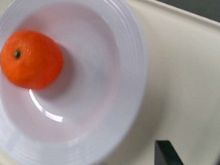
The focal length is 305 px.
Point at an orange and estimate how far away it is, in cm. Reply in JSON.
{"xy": [30, 60], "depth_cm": 33.2}
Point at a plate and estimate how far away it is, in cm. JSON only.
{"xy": [116, 82], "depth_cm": 33.7}
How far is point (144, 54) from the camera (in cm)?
31.6
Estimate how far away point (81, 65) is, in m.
0.36
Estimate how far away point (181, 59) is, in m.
0.31
